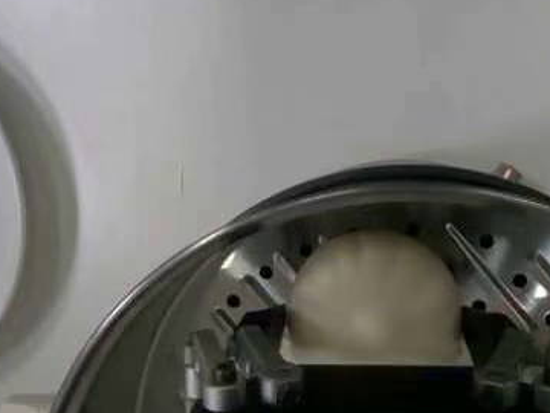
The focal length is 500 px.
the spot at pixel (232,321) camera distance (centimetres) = 26
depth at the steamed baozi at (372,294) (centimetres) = 19
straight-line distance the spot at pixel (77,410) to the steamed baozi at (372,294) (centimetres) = 12
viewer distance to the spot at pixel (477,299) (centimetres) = 23
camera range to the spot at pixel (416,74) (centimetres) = 36
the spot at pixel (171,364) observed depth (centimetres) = 26
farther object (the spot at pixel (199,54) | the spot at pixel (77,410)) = spot at pixel (199,54)
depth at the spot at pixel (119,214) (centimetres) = 43
